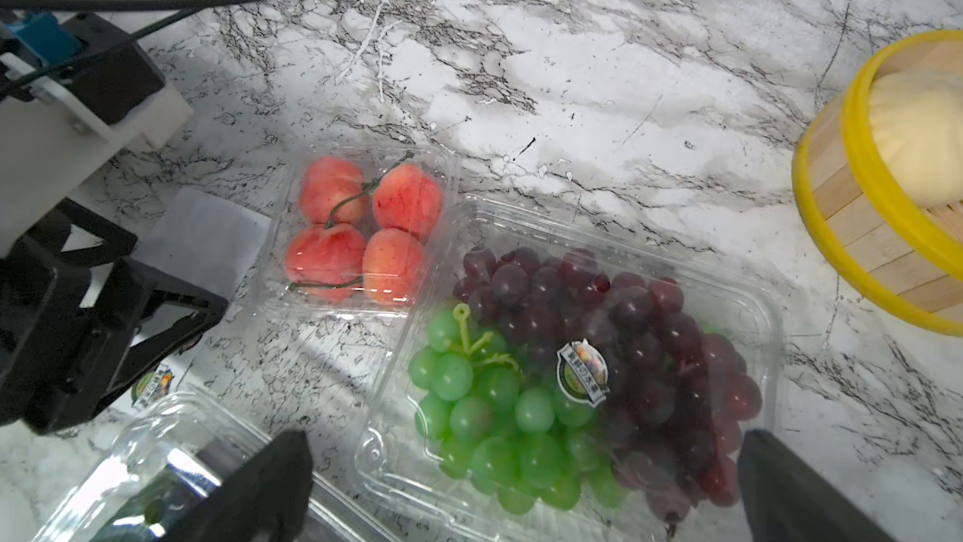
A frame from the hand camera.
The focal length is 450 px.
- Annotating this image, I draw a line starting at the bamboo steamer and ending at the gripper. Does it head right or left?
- left
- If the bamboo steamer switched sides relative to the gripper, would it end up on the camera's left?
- yes
